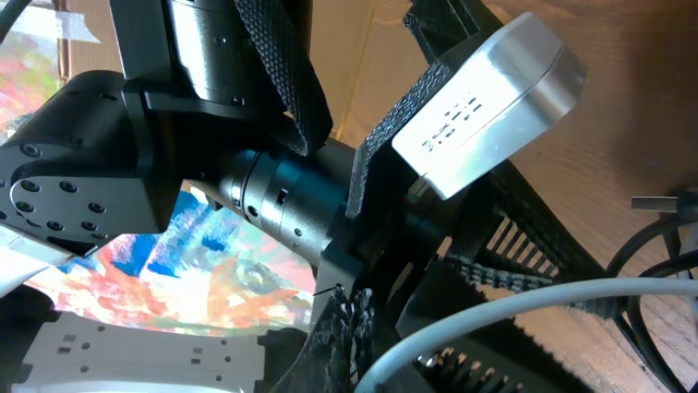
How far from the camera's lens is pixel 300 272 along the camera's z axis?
3.409 feet

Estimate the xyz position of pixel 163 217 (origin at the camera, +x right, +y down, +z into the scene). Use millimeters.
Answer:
(-82, 10, 159)

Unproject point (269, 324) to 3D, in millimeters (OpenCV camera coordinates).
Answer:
(-237, 406, 1105)

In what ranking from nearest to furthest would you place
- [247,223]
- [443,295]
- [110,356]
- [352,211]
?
[443,295] → [352,211] → [110,356] → [247,223]

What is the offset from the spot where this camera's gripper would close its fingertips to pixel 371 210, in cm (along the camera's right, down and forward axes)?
(0.9, -2.9, 3.1)

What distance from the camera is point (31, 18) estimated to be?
0.680 meters

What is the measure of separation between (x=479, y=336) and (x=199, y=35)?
131 millimetres

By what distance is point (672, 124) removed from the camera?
0.182m

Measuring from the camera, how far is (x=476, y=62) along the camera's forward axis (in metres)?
0.078

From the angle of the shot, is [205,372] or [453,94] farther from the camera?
[205,372]

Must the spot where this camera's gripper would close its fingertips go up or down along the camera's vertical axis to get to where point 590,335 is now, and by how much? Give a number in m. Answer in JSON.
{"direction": "down", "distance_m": 0.048}

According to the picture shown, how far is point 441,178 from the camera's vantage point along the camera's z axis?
98 millimetres

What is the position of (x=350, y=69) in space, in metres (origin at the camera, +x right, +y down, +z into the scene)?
(0.011, -0.293, 0.826)

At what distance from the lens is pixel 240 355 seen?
0.361 meters

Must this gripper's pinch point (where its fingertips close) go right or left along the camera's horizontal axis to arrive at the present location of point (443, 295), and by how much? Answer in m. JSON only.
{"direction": "right", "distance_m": 0.029}

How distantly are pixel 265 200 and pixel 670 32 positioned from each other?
0.232m

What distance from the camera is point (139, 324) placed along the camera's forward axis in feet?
3.290

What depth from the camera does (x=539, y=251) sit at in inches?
5.98

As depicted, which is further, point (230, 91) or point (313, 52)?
point (313, 52)

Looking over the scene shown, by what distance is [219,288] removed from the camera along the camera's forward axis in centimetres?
101.4

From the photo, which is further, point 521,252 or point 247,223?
point 247,223

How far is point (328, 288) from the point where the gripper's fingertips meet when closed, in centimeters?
1.9

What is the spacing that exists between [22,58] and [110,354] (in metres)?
0.728

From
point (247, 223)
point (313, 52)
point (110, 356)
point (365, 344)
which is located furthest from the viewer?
point (247, 223)

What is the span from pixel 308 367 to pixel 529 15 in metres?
0.097

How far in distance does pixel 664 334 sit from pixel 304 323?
3.464ft

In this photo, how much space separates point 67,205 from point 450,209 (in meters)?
0.153
